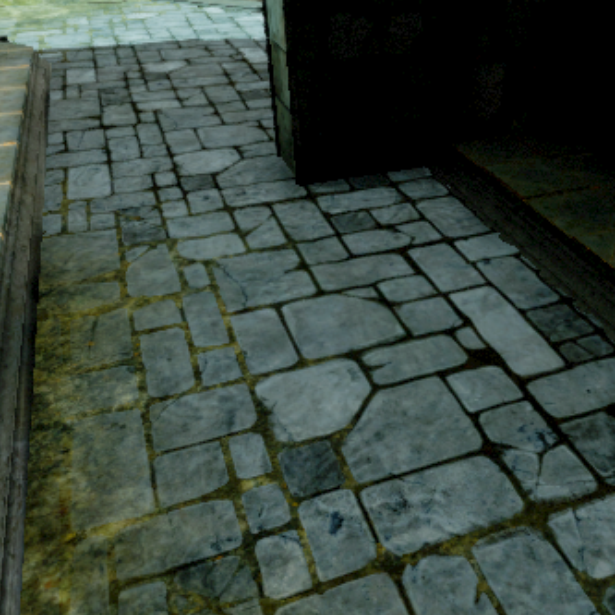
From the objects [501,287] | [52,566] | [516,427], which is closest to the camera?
[52,566]

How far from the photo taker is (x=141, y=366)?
4.41m

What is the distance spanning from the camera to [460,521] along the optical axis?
3.11 metres

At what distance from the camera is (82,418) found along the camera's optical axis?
3998 millimetres

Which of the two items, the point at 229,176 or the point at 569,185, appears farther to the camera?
the point at 229,176

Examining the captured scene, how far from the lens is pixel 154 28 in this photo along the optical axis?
13.4m

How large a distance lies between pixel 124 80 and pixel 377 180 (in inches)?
216

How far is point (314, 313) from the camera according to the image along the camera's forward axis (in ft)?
15.8

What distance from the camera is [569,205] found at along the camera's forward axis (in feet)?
18.1

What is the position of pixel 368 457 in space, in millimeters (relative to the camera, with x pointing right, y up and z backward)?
(388, -935, -3550)

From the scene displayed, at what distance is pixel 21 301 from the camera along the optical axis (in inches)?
199

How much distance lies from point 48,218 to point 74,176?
104 cm

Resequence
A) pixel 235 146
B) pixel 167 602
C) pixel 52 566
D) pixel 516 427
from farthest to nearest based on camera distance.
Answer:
pixel 235 146 > pixel 516 427 > pixel 52 566 > pixel 167 602

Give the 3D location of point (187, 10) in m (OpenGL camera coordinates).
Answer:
(-2.63, 6.70, -14.85)

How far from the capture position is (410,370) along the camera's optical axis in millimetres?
4171

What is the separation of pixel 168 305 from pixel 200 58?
304 inches

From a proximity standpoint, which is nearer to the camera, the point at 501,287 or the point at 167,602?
the point at 167,602

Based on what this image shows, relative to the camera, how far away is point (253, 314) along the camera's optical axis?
4.86 meters

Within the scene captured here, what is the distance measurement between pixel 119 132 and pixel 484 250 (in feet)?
17.4

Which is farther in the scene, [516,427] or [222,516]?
[516,427]

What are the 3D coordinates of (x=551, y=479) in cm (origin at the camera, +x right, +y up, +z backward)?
(146, -103, -330)

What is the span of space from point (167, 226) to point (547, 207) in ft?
12.1

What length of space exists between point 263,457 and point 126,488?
0.81 meters
